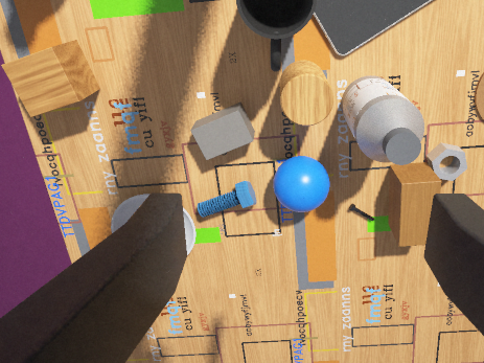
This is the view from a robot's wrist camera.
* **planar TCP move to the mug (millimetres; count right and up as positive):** (-8, 59)
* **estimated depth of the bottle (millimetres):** 373
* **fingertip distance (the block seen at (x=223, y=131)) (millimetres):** 346
